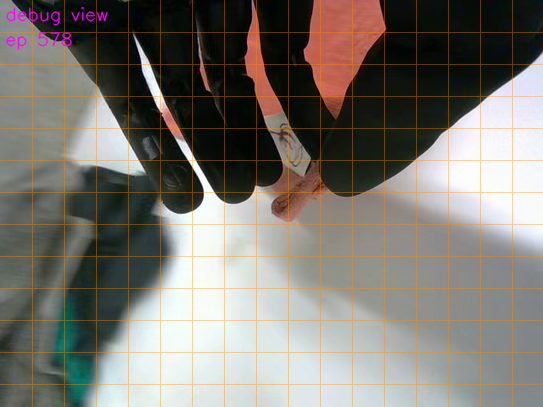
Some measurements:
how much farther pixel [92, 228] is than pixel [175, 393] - 63 millimetres.
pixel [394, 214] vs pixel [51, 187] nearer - Pixel [394, 214].
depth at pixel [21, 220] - 314 millimetres.
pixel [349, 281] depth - 231 millimetres.
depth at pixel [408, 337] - 204 millimetres.
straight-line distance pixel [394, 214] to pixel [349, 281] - 56 millimetres.
